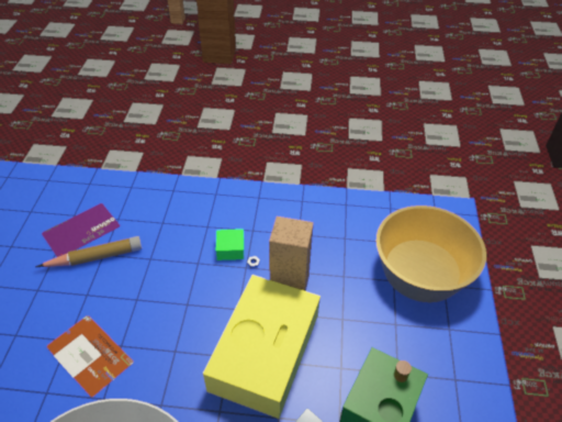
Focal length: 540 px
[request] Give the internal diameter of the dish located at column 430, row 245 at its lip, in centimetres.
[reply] 11.8
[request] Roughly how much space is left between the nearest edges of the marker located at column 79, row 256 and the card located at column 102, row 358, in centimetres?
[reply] 7.4
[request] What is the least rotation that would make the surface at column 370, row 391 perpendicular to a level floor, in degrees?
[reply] 90
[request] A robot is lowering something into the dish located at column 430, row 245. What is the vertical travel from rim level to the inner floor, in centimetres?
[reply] 4.5
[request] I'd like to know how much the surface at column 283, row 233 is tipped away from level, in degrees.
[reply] 0
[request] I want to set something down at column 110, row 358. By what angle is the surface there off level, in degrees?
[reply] 0
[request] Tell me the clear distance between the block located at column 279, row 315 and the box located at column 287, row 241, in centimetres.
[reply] 0.5
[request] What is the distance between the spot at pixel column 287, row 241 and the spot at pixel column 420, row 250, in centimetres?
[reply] 20.9
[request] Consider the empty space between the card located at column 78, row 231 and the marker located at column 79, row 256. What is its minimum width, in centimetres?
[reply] 0.8
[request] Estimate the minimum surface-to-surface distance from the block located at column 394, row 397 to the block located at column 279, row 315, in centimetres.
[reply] 5.7
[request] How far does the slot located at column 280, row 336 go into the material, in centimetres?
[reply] 0.7
